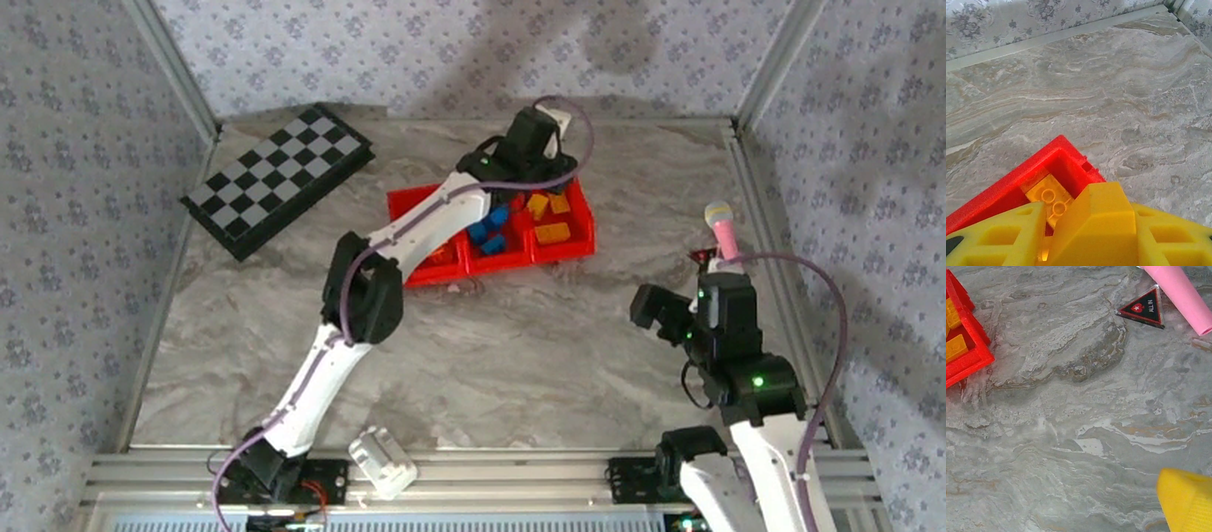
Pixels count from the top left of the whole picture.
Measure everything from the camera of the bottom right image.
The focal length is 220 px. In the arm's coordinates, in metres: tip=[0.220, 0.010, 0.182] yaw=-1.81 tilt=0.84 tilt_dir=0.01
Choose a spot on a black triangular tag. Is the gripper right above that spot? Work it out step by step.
Black triangular tag: pixel (1143, 307)
Going straight down, the gripper lands at: (1091, 481)
Error right in the image ≈ 0.090 m
Error up in the image ≈ 0.218 m
Image right, in the arm's axes = (cos(yaw), sin(yaw)) = (cos(-1.81), sin(-1.81)) = (-0.237, -0.972)
Image up, in the arm's axes = (-sin(yaw), cos(yaw)) = (0.972, -0.237)
Move = error right × image right + error up × image up = 0.090 × (-0.237, -0.972) + 0.218 × (0.972, -0.237) = (0.191, -0.139) m
New position = tip + move = (0.220, 0.010) + (0.191, -0.139) = (0.411, -0.129) m
Length of the move = √(0.191² + (-0.139)²) = 0.236 m
Lined up (within 0.02 m)? 0.236 ≥ 0.02, so no
